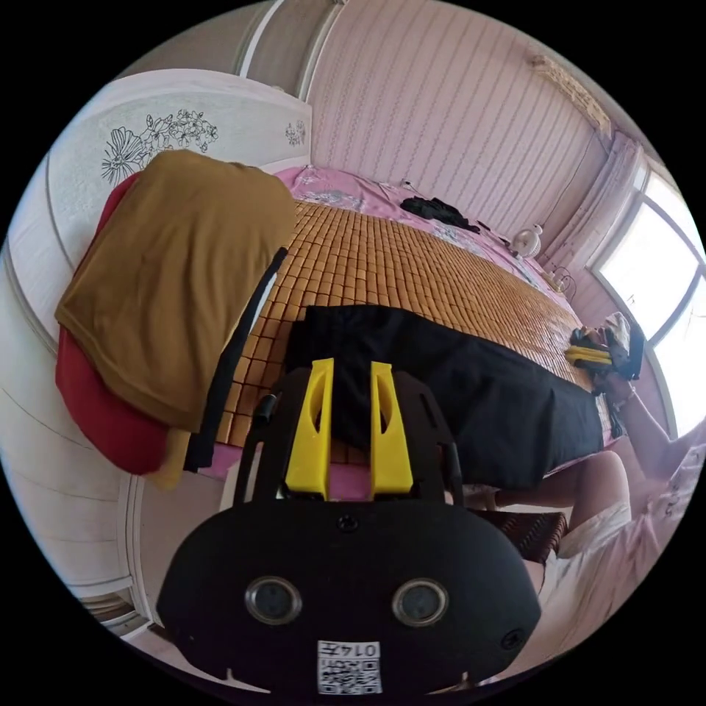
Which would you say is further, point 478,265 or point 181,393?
point 478,265

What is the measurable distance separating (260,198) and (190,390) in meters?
0.223

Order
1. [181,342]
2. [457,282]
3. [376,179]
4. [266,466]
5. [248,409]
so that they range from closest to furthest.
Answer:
[266,466]
[181,342]
[248,409]
[457,282]
[376,179]

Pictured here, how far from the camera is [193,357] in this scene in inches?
6.15

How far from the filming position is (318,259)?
0.479m

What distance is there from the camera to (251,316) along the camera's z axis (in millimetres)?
258

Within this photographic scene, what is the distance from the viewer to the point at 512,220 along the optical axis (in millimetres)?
1489

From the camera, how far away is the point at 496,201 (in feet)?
4.563

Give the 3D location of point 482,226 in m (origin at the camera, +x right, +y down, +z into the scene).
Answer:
(1.140, -1.178, 1.398)

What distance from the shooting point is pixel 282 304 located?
1.213 ft

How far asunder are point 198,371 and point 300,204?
82.4cm

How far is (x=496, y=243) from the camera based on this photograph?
1.224 meters

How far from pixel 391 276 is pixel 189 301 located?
46.8cm

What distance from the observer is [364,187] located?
110.1 cm

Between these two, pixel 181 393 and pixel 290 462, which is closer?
pixel 290 462

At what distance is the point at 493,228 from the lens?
161.9 centimetres

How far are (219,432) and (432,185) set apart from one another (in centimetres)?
227.8

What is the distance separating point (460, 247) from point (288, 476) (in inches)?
44.41

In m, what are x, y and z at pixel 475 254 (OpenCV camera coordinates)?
(0.619, -0.539, 0.870)

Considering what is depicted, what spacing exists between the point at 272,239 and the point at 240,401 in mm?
214

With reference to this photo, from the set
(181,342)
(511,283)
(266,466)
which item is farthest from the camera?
(511,283)

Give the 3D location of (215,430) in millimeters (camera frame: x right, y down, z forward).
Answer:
(-160, 81, 197)

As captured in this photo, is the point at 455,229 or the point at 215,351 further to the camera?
the point at 455,229
